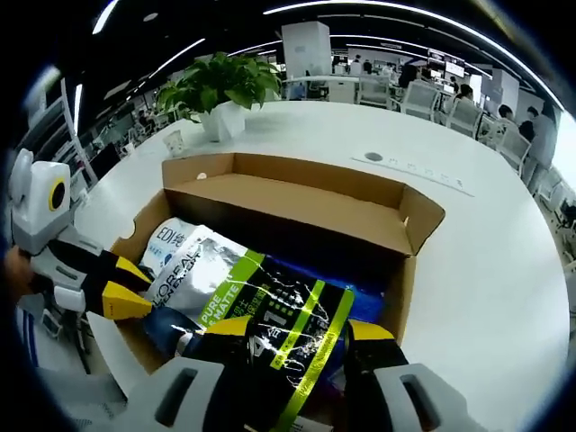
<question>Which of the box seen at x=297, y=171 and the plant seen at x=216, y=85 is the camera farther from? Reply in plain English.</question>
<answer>The plant is further away.</answer>
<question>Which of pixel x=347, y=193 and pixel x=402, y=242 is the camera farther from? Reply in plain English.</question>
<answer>Pixel x=347, y=193 is further away.</answer>
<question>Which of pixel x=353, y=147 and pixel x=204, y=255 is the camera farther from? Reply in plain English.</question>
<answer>Pixel x=353, y=147 is further away.</answer>
